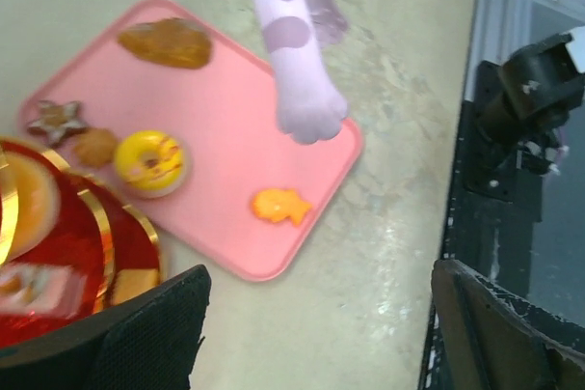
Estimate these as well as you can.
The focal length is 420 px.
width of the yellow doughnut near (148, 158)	61 mm
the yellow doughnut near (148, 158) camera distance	401 mm
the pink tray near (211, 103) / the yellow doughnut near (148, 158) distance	101 mm
